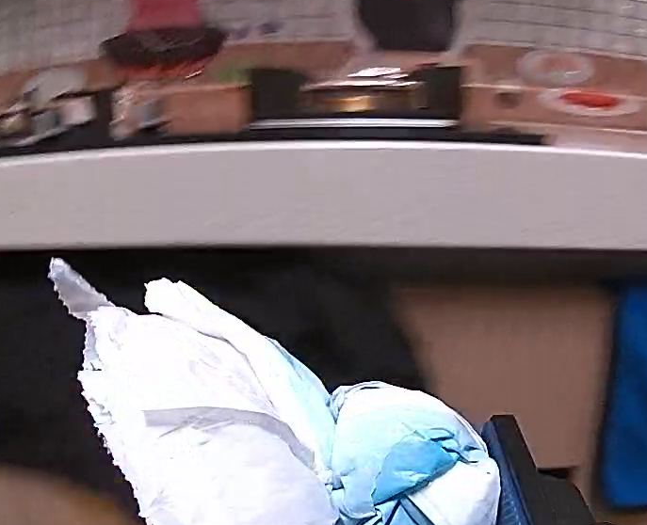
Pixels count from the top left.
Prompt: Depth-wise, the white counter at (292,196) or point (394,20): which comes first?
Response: the white counter at (292,196)

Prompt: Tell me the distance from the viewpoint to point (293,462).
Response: ~8.0 cm

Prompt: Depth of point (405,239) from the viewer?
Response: ~29.5 cm

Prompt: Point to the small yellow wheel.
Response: not in this picture

